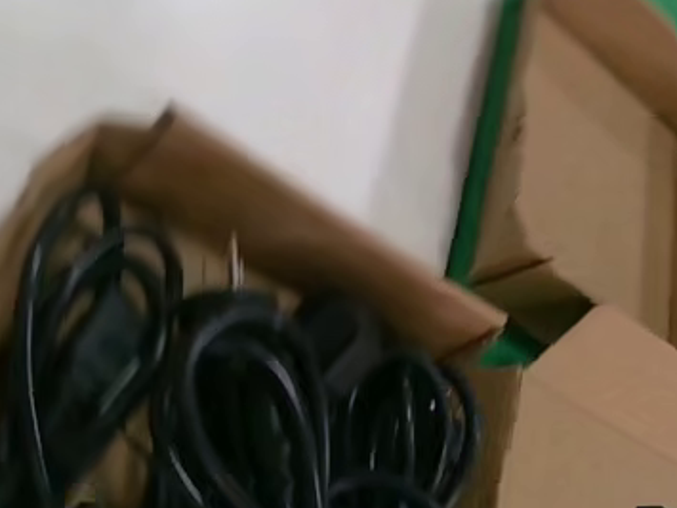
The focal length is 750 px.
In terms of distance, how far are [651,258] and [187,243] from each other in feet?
1.127

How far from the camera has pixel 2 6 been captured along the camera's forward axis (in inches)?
11.54

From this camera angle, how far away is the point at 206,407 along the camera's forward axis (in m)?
0.263

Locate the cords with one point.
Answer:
(252, 476)

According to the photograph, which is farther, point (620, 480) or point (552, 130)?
point (552, 130)

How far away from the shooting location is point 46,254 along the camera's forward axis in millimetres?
238

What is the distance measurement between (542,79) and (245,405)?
0.330m

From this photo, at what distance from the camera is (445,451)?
0.300 meters

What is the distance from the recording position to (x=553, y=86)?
0.496 m

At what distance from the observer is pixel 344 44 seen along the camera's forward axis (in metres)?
0.402

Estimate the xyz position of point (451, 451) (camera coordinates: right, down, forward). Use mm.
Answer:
(44, 78, 302)

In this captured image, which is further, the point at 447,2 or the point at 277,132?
the point at 447,2

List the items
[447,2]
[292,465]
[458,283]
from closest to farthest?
[292,465], [458,283], [447,2]

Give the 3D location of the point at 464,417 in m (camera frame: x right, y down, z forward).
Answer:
(0.051, 0.066, 0.309)

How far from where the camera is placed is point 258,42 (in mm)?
368

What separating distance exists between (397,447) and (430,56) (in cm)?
24.2

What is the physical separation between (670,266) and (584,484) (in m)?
0.236

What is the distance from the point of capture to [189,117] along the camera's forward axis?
259 millimetres
